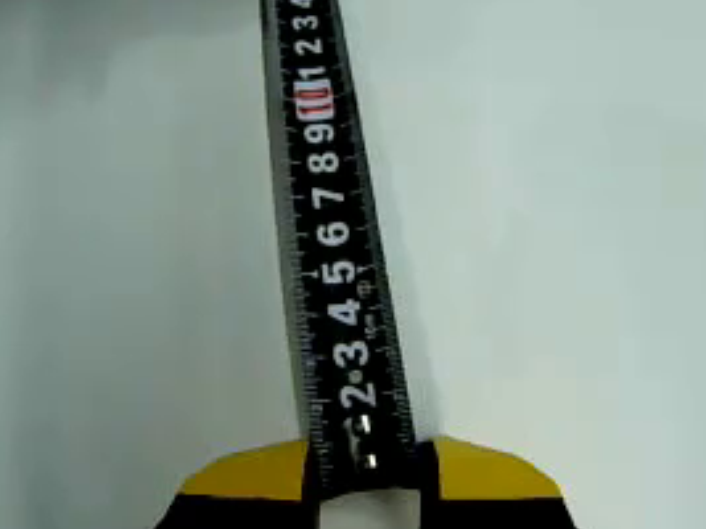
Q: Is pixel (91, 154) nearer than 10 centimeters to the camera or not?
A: No.
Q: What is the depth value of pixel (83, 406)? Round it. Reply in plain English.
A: From where the picture was taken, pixel (83, 406) is about 15 centimeters away.
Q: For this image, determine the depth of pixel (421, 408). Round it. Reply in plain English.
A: The range from the camera to pixel (421, 408) is 14 centimeters.
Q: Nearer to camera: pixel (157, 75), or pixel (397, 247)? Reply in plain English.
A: Of pixel (157, 75) and pixel (397, 247), the lower depth value goes to pixel (397, 247).
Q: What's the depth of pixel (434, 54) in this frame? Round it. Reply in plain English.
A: The distance between the lens and pixel (434, 54) is 17 centimeters.
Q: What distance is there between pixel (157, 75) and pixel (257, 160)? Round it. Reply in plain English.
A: Measured in 3D, the distance from pixel (157, 75) to pixel (257, 160) is 5 centimeters.
